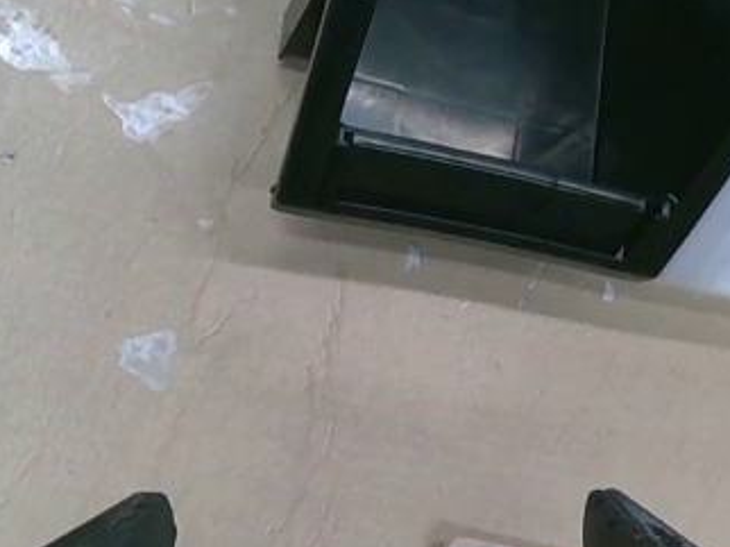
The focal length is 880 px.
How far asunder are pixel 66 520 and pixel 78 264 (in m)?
0.07

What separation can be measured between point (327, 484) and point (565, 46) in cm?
16.5

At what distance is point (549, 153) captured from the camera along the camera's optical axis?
0.967 feet

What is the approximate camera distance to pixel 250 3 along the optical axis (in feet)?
0.91

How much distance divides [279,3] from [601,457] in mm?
178

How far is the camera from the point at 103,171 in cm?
25.7

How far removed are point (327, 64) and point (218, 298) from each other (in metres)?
0.08

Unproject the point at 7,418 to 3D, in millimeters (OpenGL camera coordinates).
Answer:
(-96, -39, -240)

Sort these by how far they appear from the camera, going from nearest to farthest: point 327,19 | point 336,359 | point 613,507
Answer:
point 613,507 < point 327,19 < point 336,359

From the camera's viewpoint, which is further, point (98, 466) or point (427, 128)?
point (427, 128)

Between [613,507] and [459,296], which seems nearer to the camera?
[613,507]

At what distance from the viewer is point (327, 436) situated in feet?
0.87

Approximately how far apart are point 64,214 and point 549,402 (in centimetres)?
15.9

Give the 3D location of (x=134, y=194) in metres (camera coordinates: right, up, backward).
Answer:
(-0.065, 0.022, -0.259)

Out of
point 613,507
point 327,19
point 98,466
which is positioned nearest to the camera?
point 613,507

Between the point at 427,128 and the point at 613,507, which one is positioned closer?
the point at 613,507

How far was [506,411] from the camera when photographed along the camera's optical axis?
281mm

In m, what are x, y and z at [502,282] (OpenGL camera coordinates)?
(0.045, -0.003, -0.287)

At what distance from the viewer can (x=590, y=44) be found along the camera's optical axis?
304 millimetres

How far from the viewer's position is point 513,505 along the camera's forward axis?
278mm

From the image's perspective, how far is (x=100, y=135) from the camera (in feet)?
0.85

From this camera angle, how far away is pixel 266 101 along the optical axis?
27.3 cm

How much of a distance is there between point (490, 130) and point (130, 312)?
5.00 inches
